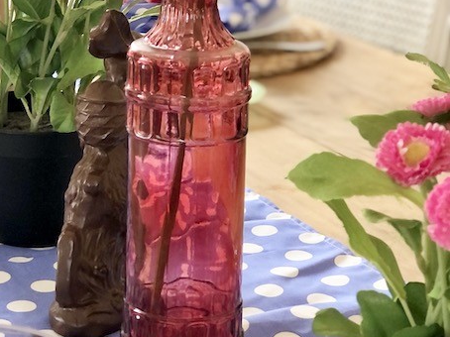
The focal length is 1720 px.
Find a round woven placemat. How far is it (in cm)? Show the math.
Pixel: (291, 57)
Opposite edges: (250, 67), (332, 33)
Size in the image = √((332 − 250)² + (67 − 33)²) = 89 px
Physical size ≈ 9.4 cm
Depth = focal length × physical size / size in the image = 1720 × 9.4 / 89 = 181.7 cm
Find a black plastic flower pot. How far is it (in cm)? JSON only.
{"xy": [20, 179], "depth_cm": 124.0}
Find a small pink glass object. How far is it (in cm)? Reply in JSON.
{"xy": [187, 176], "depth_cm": 105.2}
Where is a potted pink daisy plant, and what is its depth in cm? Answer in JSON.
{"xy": [23, 59], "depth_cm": 125.1}
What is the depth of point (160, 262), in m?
1.05
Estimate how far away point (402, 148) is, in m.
0.90
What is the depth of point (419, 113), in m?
0.96
